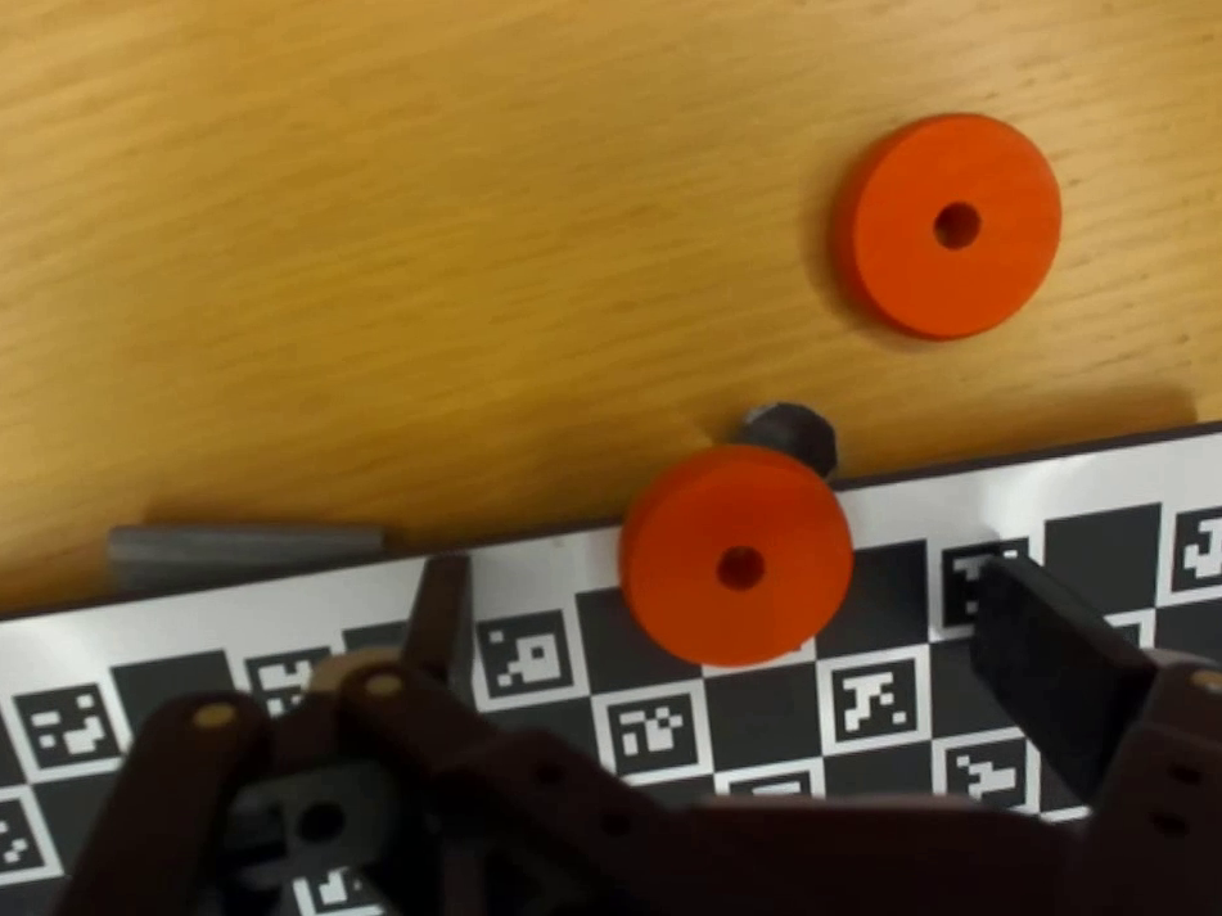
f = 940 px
The orange disc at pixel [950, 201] would linger in the frame longest under a pan in which direction, left or right?
Answer: Right.
Is less or more of the orange disc found on the photo's left half than on its right half?
Answer: Less.
